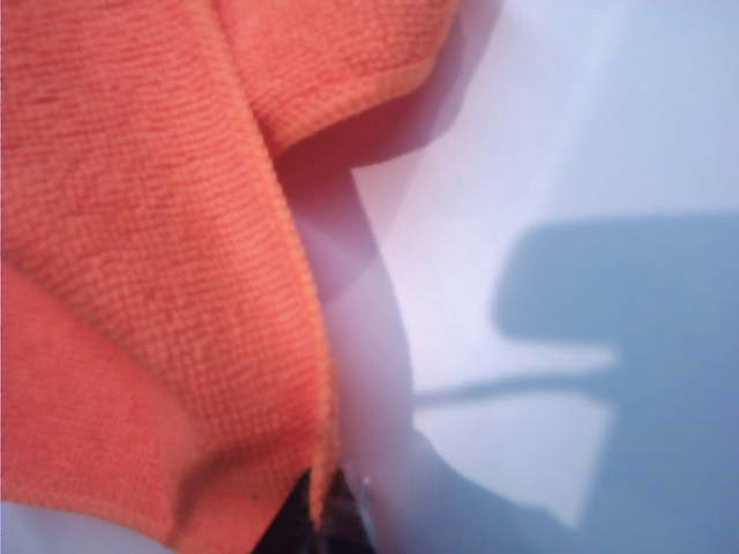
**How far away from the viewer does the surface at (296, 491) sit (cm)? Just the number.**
8.7

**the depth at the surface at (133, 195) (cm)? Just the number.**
10.3

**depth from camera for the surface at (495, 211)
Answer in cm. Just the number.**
11.0

